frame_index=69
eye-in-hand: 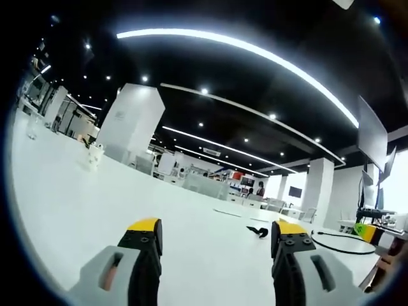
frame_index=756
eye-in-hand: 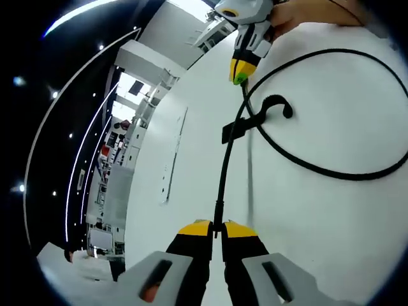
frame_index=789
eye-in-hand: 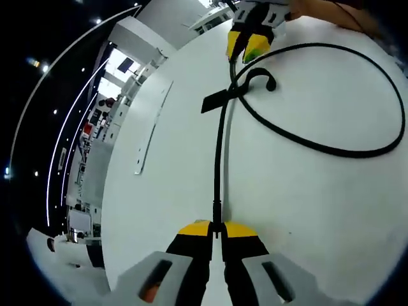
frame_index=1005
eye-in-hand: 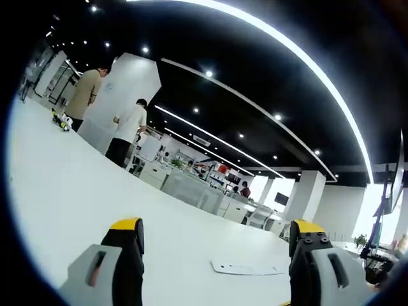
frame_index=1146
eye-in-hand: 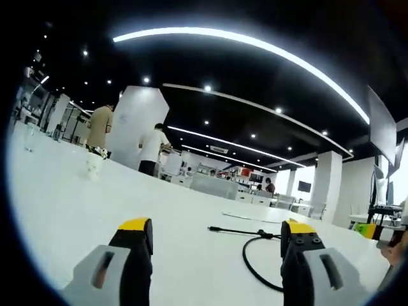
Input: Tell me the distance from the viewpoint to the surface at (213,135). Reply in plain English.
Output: 5.44 m, roughly.
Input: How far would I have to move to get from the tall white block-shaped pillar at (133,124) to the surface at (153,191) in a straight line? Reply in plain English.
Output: roughly 2.57 m
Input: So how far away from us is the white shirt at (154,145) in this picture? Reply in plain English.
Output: That's 2.14 m.
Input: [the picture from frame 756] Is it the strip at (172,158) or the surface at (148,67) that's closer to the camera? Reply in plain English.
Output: The strip at (172,158), I think.
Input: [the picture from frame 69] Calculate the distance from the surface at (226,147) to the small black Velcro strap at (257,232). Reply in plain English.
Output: The distance is about 5.03 m.
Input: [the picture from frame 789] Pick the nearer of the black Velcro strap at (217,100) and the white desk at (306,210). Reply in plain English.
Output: That would be the white desk.
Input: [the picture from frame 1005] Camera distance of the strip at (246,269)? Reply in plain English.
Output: It's roughly 0.30 m from the lens.
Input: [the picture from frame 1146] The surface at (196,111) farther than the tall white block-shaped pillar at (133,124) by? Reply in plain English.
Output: Something like 1.77 m.
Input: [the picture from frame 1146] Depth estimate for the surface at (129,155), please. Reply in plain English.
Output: About 2.40 m.
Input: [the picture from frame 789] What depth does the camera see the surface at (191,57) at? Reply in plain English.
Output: I'd estimate 0.37 m.
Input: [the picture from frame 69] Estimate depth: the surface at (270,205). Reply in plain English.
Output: I'd estimate 2.55 m.
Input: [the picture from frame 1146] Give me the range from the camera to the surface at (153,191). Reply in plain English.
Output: It's 0.59 m away.
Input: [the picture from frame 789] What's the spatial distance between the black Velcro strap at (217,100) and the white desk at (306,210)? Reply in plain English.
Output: About 0.18 m, straight-line.
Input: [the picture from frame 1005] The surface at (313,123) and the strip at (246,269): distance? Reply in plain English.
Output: The distance is about 3.18 m.
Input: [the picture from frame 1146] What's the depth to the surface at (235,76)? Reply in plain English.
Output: About 2.46 m from the camera.
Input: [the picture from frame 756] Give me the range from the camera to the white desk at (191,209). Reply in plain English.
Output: 0.22 m, roughly.
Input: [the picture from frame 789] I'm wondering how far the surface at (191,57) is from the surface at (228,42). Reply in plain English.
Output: Somewhere around 0.31 m.
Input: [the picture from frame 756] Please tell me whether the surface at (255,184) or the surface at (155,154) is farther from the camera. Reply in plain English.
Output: The surface at (155,154) is the more distant one.
